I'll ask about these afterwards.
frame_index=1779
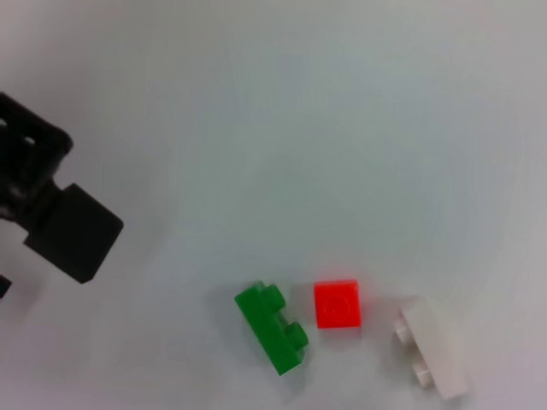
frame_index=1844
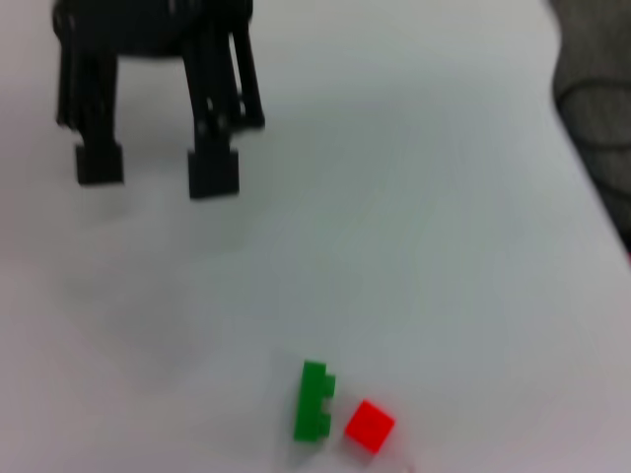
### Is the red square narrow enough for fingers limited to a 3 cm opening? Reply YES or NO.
YES

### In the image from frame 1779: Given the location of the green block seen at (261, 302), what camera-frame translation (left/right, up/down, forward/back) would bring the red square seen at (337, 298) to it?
Left 2.7 cm, down 0.1 cm, back 0.1 cm

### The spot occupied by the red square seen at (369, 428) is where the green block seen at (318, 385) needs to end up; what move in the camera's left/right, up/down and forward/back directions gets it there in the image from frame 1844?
Right 2.0 cm, down 1.7 cm, back 0.3 cm

